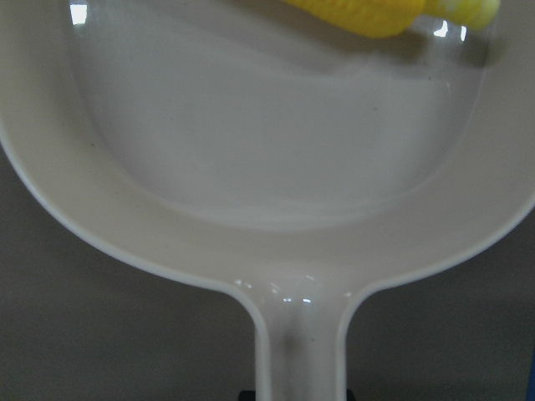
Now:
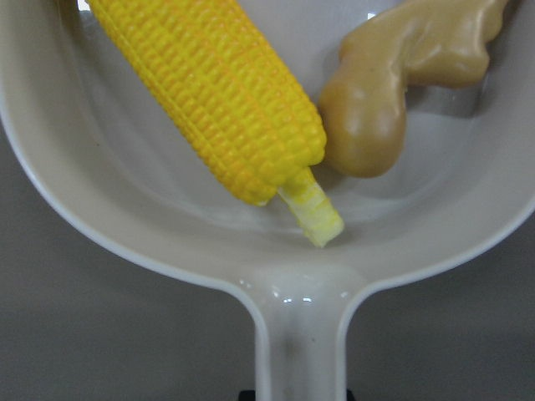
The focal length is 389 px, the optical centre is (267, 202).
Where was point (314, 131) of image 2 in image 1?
moved
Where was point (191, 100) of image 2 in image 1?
moved
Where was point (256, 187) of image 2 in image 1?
moved
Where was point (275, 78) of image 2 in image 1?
moved
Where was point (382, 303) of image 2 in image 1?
hidden
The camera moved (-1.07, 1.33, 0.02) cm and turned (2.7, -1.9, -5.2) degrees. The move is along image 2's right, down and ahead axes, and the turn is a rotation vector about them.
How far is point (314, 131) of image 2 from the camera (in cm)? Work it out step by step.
Same point in image 1: it moved, so can't triangulate
Depth ≈ 15.7 cm
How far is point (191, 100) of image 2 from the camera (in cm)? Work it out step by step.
Same point in image 1: it moved, so can't triangulate
Depth ≈ 15.6 cm
